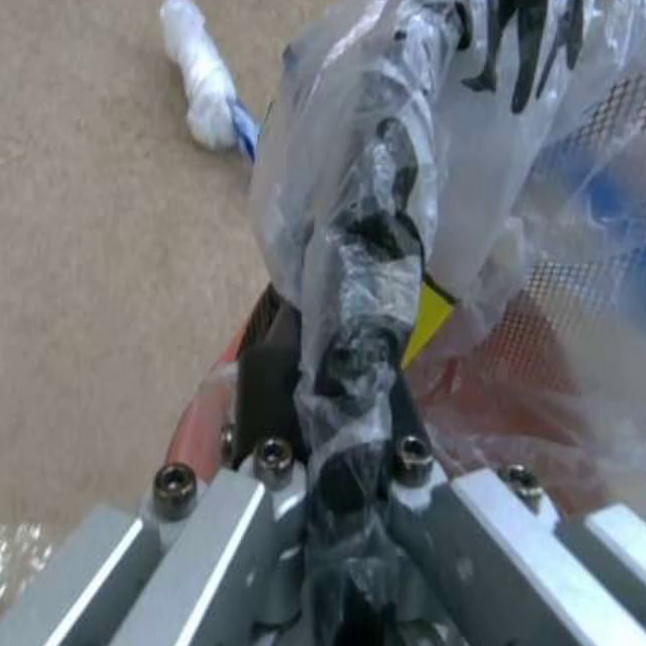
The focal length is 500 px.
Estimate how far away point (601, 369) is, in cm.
18.3
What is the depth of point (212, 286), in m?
0.511
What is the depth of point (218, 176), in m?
0.550
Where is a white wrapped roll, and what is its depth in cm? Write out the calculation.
Position in the image: (205, 74)
Opposite edges: (181, 77), (224, 64)
Size in pixels = √((224 - 181)² + (77 - 64)²) = 45 px
Real size ≈ 4.8 cm
Distance from the camera = focal length · real size / size in pixels = 500 · 4.8 / 45 = 53.3 cm
